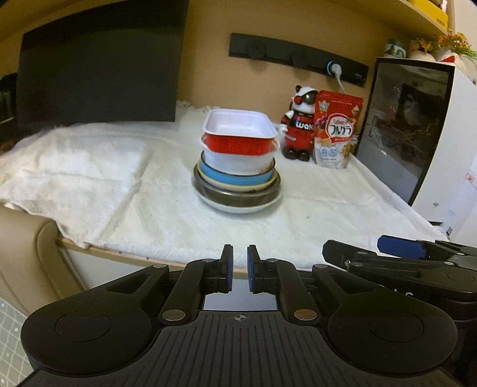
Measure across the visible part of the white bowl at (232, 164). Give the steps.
Actual size ≈ 11.8 cm
Opposite edges: (204, 156), (273, 157)
Size in pixels = sqrt((273 - 204)^2 + (157 - 156)^2) = 69 px
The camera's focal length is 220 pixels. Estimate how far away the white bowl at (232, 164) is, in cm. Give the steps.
Depth = focal length * actual size / size in pixels = 220 * 11.8 / 69 = 37.6 cm
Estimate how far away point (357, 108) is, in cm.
64.4
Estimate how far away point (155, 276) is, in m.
0.082
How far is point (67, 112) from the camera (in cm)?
56.2
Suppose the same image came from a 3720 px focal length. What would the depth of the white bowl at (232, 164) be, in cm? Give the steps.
Depth = focal length * actual size / size in pixels = 3720 * 11.8 / 69 = 636.2 cm
